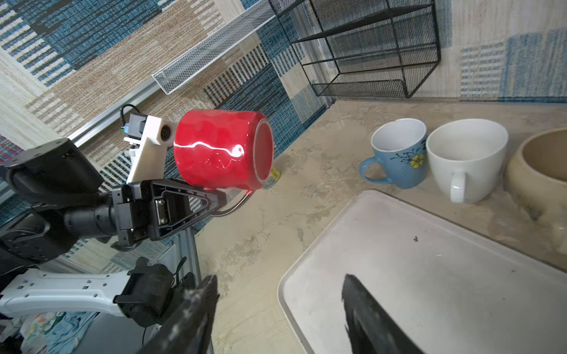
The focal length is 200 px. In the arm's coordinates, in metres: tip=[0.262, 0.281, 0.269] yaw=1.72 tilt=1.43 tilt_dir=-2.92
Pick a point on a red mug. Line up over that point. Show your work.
Red mug: at (214, 150)
Spot straight below the gripper: below the image
Offset right in the image ≈ -0.061 m
Offset up in the image ≈ 0.133 m
Image right, in the arm's axes = (cos(yaw), sin(yaw)) = (cos(1.72), sin(1.72)) = (-0.149, 0.989)
Image up, in the arm's axes = (-sin(yaw), cos(yaw)) = (-0.989, -0.149)
Move = offset right × image right + offset up × image up = -0.061 × (-0.149, 0.989) + 0.133 × (-0.989, -0.149) = (-0.122, -0.080) m
New position = tip + move = (0.262, 0.281) + (-0.122, -0.080) = (0.140, 0.201) m
Distance to move = √((-0.122)² + (-0.080)²) = 0.146 m
Lined up to begin with (within 0.02 m)? 0.146 ≥ 0.02, so no
